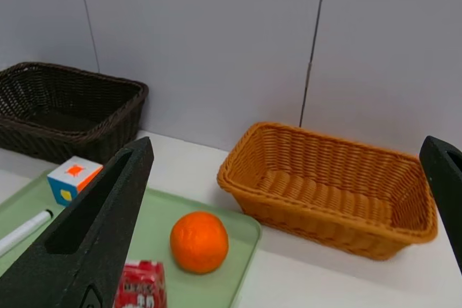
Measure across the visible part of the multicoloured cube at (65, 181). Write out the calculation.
Real size: about 6.8 cm
Edges: (53, 194), (86, 159)
Size in the image = sqrt((86 - 53)^2 + (194 - 159)^2) = 48 px
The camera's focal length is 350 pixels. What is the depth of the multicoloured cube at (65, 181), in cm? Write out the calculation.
Distance = focal length * real size / size in the image = 350 * 6.8 / 48 = 49.6 cm
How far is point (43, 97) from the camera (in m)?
0.713
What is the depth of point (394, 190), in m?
0.555
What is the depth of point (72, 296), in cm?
6.6
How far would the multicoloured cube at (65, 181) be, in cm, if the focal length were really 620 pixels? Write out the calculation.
Distance = focal length * real size / size in the image = 620 * 6.8 / 48 = 87.8 cm
